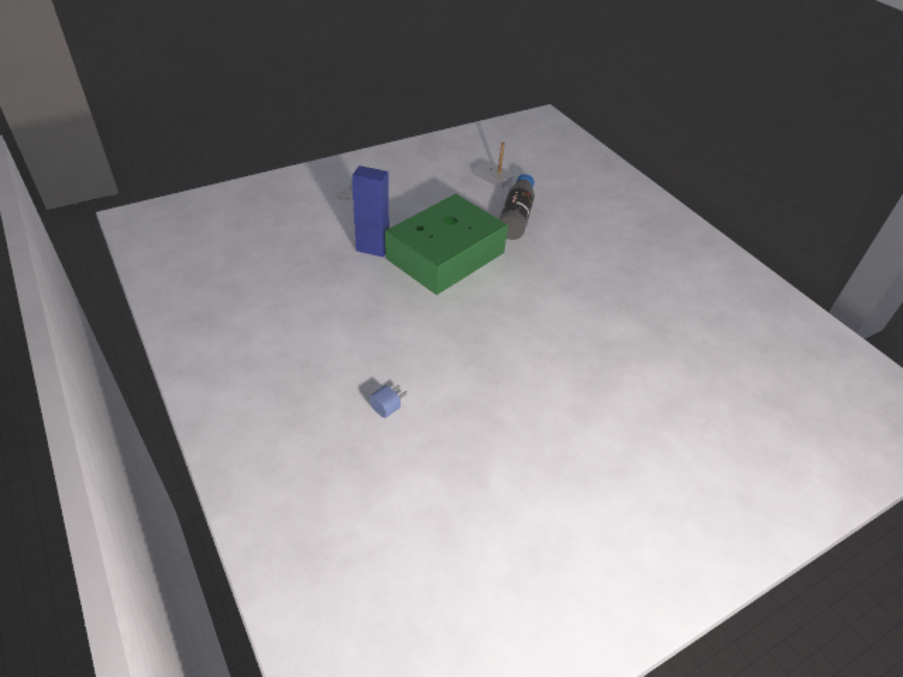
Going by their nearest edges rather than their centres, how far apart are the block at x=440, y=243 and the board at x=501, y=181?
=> 0.13 m
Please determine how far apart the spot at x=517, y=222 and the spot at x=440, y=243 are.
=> 0.14 m
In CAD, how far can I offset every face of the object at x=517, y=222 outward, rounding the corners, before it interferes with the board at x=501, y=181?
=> 0.02 m
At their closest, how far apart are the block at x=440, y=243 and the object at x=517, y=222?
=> 0.02 m
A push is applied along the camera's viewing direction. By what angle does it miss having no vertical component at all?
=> 46°
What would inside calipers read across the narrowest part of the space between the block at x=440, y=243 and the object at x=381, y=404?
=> 0.19 m
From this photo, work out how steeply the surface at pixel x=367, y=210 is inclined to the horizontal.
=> 90°
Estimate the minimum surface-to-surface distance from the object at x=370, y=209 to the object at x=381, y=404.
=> 0.26 m
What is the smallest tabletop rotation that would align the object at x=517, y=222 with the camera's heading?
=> 11°
